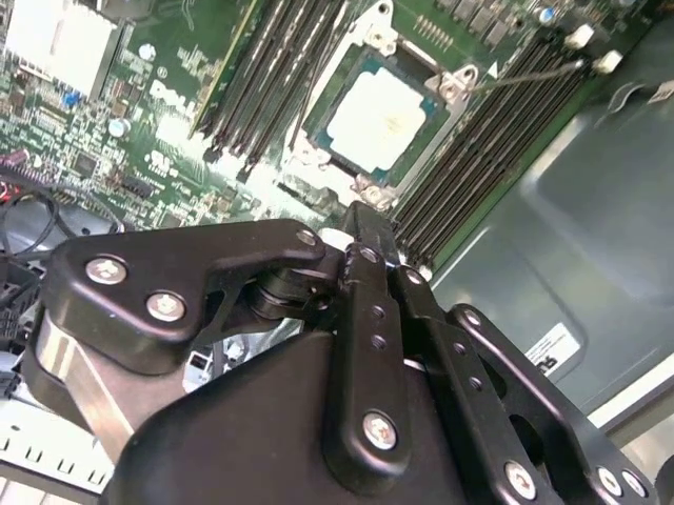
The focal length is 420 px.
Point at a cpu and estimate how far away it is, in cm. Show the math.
Position in the image: (377, 121)
Opposite edges: (347, 159), (403, 82)
Size in pixels = sqrt((403 - 347)**2 + (159 - 82)**2) = 95 px
Real size ~ 5.1 cm
Depth = focal length * real size / size in pixels = 420 * 5.1 / 95 = 22.5 cm
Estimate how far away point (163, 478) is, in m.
0.049
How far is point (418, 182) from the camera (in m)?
0.250
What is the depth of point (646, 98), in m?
0.197
